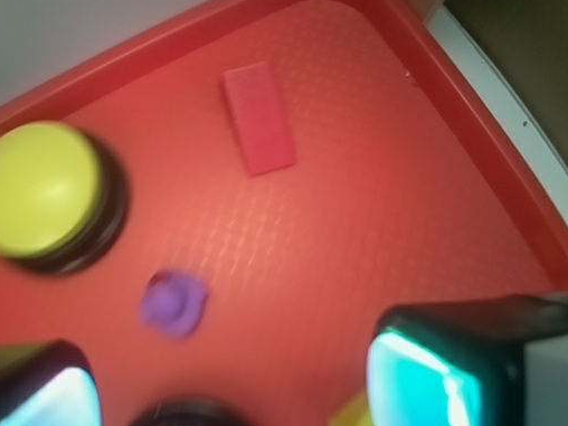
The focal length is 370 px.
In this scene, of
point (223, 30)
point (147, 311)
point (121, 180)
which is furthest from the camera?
point (223, 30)

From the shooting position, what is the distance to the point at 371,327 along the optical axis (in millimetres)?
205

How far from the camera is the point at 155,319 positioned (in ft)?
0.576

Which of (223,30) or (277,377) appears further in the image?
(223,30)

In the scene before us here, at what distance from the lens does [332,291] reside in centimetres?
20.8

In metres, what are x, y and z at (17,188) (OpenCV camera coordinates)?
(-0.137, -0.013, 0.173)

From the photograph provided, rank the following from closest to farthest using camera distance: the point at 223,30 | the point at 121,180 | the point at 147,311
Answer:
the point at 147,311 < the point at 121,180 < the point at 223,30

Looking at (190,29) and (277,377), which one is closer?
(277,377)

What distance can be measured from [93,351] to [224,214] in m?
0.106

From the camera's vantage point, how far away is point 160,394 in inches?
7.31

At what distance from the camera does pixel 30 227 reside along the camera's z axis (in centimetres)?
17.0

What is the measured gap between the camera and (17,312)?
187 millimetres

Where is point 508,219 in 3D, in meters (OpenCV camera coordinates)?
(0.133, 0.004, 0.228)

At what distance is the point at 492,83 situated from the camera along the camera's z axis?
0.839 ft

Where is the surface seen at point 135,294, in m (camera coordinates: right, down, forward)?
(-0.082, 0.046, 0.197)

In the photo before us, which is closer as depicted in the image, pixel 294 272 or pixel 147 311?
pixel 147 311

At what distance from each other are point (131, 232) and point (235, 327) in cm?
8.1

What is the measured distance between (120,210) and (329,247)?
121 millimetres

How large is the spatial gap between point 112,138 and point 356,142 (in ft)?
0.488

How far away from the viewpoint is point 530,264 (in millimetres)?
223

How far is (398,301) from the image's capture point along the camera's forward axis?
0.688ft

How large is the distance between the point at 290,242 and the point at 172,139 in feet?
0.309

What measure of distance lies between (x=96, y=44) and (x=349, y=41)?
16.3 cm
